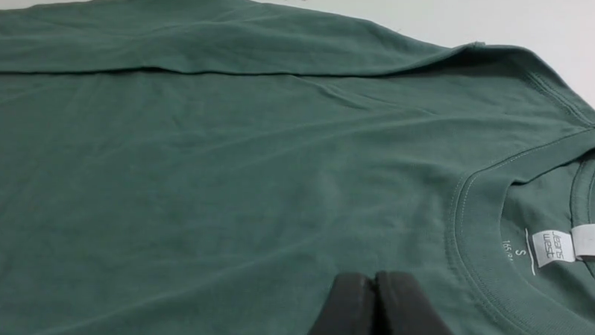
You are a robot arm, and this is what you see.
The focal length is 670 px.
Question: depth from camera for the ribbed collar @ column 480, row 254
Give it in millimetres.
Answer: 309 millimetres.

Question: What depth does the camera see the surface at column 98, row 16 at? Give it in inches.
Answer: 24.0 inches.

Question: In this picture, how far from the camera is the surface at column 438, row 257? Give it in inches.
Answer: 12.3 inches.

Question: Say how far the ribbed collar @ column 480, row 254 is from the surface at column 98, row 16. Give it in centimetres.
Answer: 43.2 centimetres.

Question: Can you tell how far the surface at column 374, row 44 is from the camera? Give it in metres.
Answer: 0.506 metres.

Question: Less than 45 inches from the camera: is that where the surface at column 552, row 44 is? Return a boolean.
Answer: True

